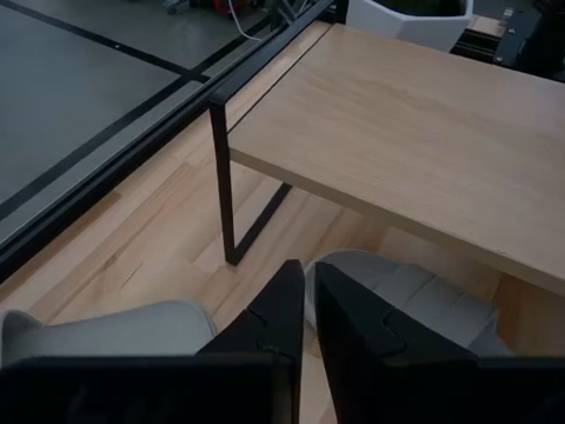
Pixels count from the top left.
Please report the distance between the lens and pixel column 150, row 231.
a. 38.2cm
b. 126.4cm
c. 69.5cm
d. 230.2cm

a

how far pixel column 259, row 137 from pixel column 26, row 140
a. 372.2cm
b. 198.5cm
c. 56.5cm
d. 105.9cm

b

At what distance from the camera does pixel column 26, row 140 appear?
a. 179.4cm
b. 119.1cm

a

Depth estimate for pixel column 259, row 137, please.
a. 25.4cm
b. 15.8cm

a

